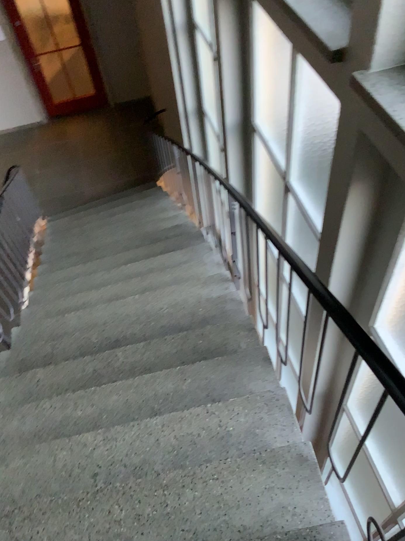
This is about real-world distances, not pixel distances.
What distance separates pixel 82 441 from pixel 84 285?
1865 mm

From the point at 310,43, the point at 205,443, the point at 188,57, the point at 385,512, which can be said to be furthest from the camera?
the point at 188,57

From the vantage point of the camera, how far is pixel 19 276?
3714 mm

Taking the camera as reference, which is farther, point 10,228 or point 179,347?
point 10,228

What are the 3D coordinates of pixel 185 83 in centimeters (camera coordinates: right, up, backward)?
(-17, 189, -469)

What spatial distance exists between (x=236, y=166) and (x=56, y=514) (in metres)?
2.62

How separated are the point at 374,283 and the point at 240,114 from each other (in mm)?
1729

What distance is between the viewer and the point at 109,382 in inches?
101

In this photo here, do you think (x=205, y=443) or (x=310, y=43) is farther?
(x=205, y=443)

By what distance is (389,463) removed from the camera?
2.45m

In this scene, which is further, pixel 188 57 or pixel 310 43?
pixel 188 57

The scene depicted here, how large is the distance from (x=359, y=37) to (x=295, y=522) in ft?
5.16

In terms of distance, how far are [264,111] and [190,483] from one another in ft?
7.33

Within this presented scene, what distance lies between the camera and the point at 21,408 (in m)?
2.44

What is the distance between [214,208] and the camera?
3.89 metres

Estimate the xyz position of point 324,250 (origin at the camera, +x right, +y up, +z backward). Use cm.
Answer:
(48, 8, -183)

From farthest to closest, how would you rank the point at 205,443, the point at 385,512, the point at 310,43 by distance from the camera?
the point at 385,512, the point at 205,443, the point at 310,43

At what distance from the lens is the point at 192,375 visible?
8.08ft

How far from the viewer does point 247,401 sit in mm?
2172

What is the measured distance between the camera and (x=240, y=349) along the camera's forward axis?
2.60 m

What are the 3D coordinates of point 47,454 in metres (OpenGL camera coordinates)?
(-0.70, -0.83, -2.10)

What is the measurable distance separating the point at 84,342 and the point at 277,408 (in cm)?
139

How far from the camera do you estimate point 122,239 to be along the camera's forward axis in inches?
184
